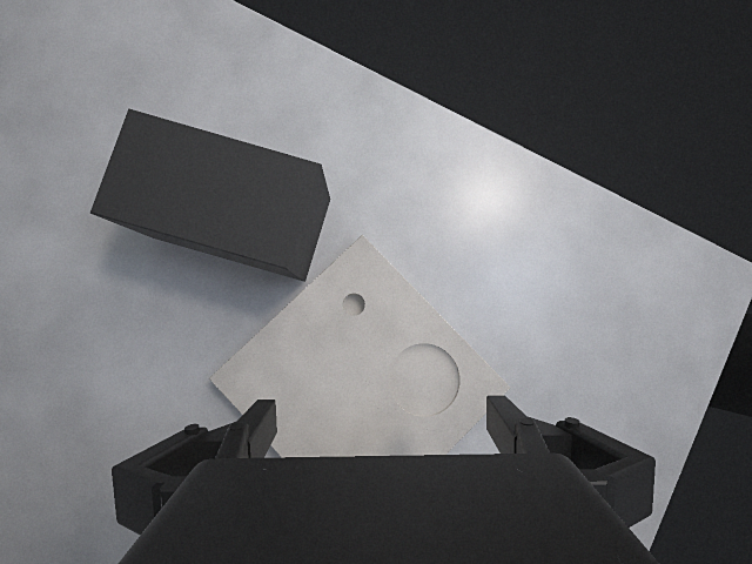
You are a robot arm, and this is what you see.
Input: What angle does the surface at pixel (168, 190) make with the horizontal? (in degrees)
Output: 0°
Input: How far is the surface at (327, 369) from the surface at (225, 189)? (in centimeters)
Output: 11 cm
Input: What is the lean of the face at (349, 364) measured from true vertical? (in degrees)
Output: 90°
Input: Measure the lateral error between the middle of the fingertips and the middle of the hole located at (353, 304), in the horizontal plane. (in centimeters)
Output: 5 cm
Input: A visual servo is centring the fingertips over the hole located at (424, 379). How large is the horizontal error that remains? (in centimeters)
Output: 3 cm
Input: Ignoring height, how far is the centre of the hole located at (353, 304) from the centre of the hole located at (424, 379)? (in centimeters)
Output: 6 cm
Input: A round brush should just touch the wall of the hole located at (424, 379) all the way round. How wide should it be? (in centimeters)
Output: 4 cm
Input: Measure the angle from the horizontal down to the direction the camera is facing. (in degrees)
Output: 84°
